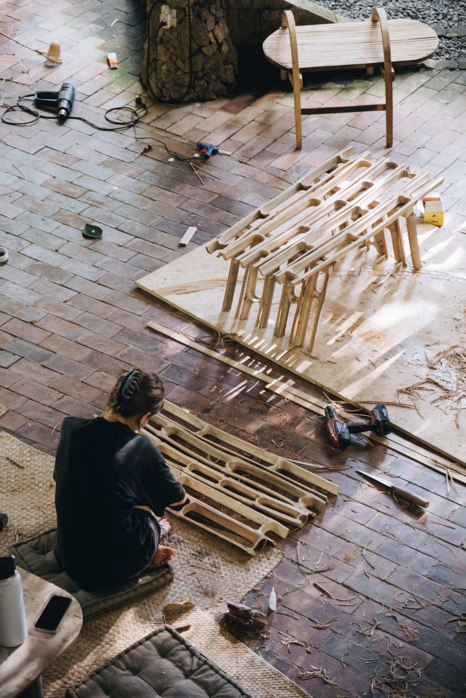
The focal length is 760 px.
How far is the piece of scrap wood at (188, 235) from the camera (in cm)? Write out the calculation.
Edges: (194, 226), (181, 246)
Actual size ≈ 16.8 cm
Apparent size = √((194 - 181)² + (246 - 226)²) = 24 px
Distance = focal length × actual size / apparent size = 760 × 16.8 / 24 = 532.0 cm
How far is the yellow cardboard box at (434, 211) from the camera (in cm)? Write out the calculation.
Edges: (433, 191), (437, 226)
Actual size ≈ 25.9 cm
Apparent size = √((437 - 433)² + (226 - 191)²) = 35 px
Distance = focal length × actual size / apparent size = 760 × 25.9 / 35 = 562.4 cm
